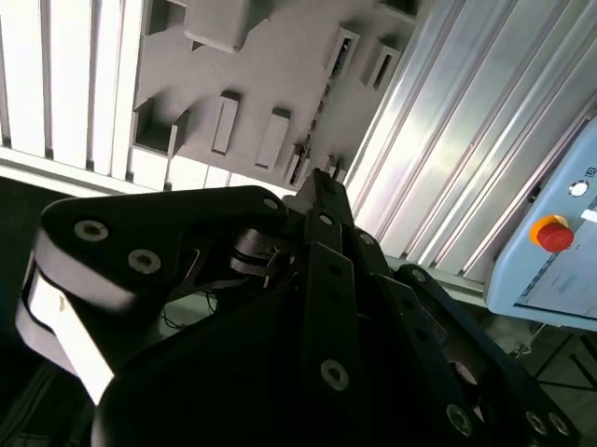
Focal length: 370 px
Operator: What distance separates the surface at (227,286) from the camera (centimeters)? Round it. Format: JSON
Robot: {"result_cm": 11}
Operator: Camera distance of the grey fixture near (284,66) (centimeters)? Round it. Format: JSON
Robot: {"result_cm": 32}
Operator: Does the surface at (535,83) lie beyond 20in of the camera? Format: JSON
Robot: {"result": false}
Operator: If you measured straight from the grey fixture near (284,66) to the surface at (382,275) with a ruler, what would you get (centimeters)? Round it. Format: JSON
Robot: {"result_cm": 26}
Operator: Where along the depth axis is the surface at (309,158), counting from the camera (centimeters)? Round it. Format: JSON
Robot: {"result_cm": 34}
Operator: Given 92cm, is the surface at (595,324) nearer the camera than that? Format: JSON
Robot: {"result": true}
